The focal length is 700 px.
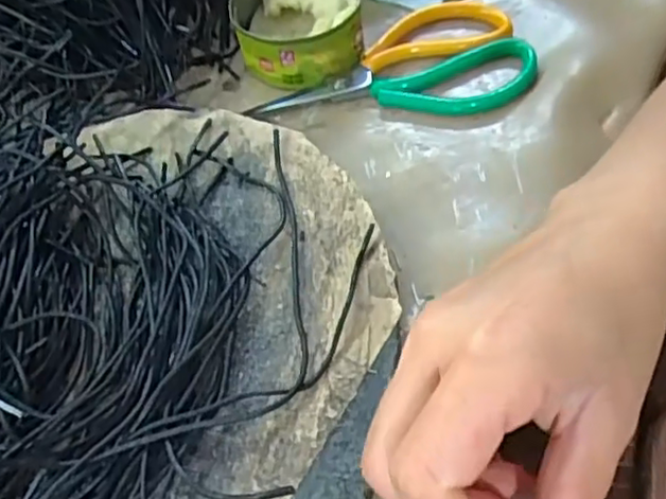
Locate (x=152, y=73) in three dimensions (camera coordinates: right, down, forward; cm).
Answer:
(-10.7, -10.4, 41.8)

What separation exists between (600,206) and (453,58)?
226mm

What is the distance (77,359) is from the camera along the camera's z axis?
325 mm

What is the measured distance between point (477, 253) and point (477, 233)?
1.2 centimetres

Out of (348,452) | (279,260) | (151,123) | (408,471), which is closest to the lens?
(408,471)

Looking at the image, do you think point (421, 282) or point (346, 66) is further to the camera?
point (346, 66)

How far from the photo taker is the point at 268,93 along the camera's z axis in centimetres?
44.3

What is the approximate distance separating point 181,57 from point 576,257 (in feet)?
1.013

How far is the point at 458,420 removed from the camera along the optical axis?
6.96 inches

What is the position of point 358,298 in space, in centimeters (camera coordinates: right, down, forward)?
(1.2, 2.3, 33.3)

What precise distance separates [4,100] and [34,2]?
6.2cm

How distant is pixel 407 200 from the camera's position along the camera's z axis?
0.383 m

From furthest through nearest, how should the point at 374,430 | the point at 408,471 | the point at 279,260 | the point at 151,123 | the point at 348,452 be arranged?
the point at 151,123 > the point at 279,260 > the point at 348,452 > the point at 374,430 > the point at 408,471

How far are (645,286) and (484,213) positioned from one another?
161 millimetres

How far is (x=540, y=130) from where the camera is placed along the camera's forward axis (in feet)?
1.284

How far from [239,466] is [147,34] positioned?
261mm

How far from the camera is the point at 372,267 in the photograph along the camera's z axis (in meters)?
0.343

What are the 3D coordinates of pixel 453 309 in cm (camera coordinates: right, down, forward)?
(3.5, 1.8, 20.5)

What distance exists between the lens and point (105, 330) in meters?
0.334

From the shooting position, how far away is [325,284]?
34.0cm

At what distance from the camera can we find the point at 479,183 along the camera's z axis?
383 mm

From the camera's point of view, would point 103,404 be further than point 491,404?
Yes

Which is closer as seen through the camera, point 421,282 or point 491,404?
point 491,404
